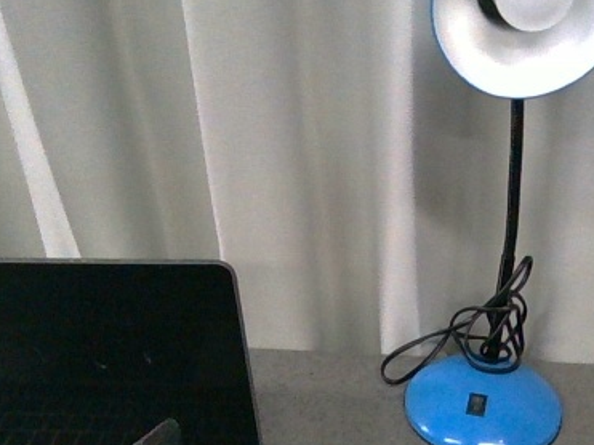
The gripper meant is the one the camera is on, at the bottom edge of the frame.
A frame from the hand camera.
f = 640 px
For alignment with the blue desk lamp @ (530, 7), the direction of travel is right.
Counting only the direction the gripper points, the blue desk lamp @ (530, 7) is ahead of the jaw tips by 334 mm.
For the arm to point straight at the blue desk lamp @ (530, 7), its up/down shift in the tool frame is 30 mm up.
